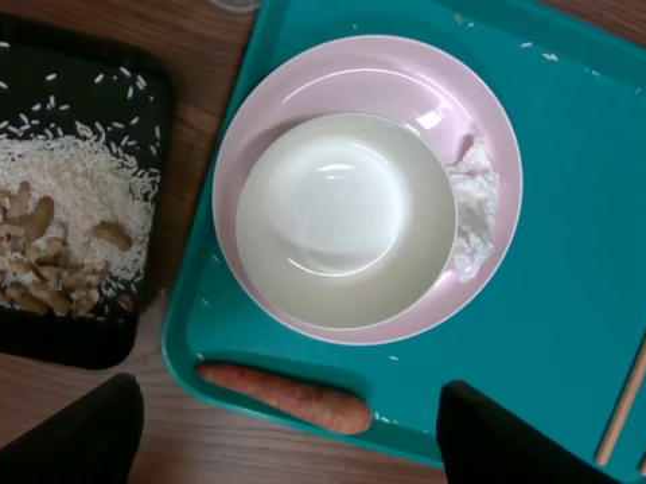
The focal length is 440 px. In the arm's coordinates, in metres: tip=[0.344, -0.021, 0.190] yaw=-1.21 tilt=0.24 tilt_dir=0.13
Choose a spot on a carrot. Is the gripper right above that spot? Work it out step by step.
Carrot: pixel (322, 405)
Going straight down, the gripper lands at: (274, 230)
Gap right in the picture ~ 0.031 m
Gap up in the picture ~ -0.118 m
Picture right, in the arm's axes = (cos(yaw), sin(yaw)) = (cos(-1.21), sin(-1.21)) = (0.353, -0.936)
Picture up, in the arm's axes = (-sin(yaw), cos(yaw)) = (0.936, 0.353)
Move = gap right * picture right + gap up * picture up = 0.031 * (0.353, -0.936) + (-0.118) * (0.936, 0.353) = (-0.100, -0.071) m
New position = tip + move = (0.344, -0.021) + (-0.100, -0.071) = (0.244, -0.092) m
Distance to move = sqrt((-0.100)**2 + (-0.071)**2) = 0.123 m
Lined up (within 0.02 m)? 0.123 >= 0.02, so no
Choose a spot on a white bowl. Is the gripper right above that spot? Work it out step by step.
White bowl: pixel (349, 207)
Going straight down, the gripper lands at: (274, 230)
Gap right in the picture ~ 0.047 m
Gap up in the picture ~ 0.014 m
Picture right, in the arm's axes = (cos(yaw), sin(yaw)) = (cos(-1.21), sin(-1.21)) = (0.353, -0.936)
Picture up, in the arm's axes = (-sin(yaw), cos(yaw)) = (0.936, 0.353)
Move = gap right * picture right + gap up * picture up = 0.047 * (0.353, -0.936) + 0.014 * (0.936, 0.353) = (0.030, -0.039) m
New position = tip + move = (0.344, -0.021) + (0.030, -0.039) = (0.374, -0.060) m
Distance to move = sqrt(0.030**2 + (-0.039)**2) = 0.049 m
Lined up (within 0.02 m)? 0.049 >= 0.02, so no
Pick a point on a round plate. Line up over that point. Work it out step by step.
Round plate: pixel (385, 75)
Going straight down, the gripper lands at: (274, 230)
Gap right in the picture ~ 0.065 m
Gap up in the picture ~ 0.093 m
Picture right, in the arm's axes = (cos(yaw), sin(yaw)) = (cos(-1.21), sin(-1.21)) = (0.353, -0.936)
Picture up, in the arm's axes = (-sin(yaw), cos(yaw)) = (0.936, 0.353)
Move = gap right * picture right + gap up * picture up = 0.065 * (0.353, -0.936) + 0.093 * (0.936, 0.353) = (0.110, -0.028) m
New position = tip + move = (0.344, -0.021) + (0.110, -0.028) = (0.454, -0.049) m
Distance to move = sqrt(0.110**2 + (-0.028)**2) = 0.114 m
Lined up before moving (within 0.02 m)? 0.114 >= 0.02, so no
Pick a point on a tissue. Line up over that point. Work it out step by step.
Tissue: pixel (474, 176)
Going straight down, the gripper lands at: (274, 230)
Gap right in the picture ~ 0.121 m
Gap up in the picture ~ 0.035 m
Picture right, in the arm's axes = (cos(yaw), sin(yaw)) = (cos(-1.21), sin(-1.21)) = (0.353, -0.936)
Picture up, in the arm's axes = (-sin(yaw), cos(yaw)) = (0.936, 0.353)
Move = gap right * picture right + gap up * picture up = 0.121 * (0.353, -0.936) + 0.035 * (0.936, 0.353) = (0.075, -0.101) m
New position = tip + move = (0.344, -0.021) + (0.075, -0.101) = (0.419, -0.122) m
Distance to move = sqrt(0.075**2 + (-0.101)**2) = 0.126 m
Lined up before moving (within 0.02 m)? 0.126 >= 0.02, so no
